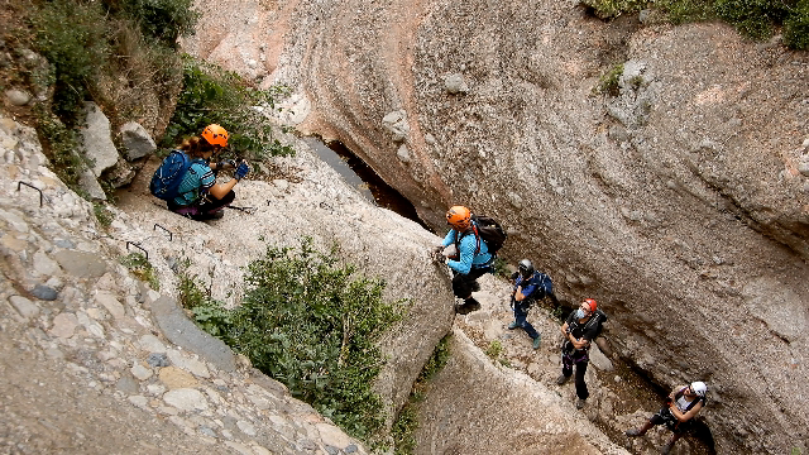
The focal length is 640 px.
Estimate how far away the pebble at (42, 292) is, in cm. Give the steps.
Edges: (30, 290), (57, 296)
Actual size ≈ 21.7 cm
Size in pixels = sqrt((57 - 30)^2 + (296 - 290)^2) = 28 px
Distance = focal length * actual size / size in pixels = 640 * 21.7 / 28 = 496.0 cm
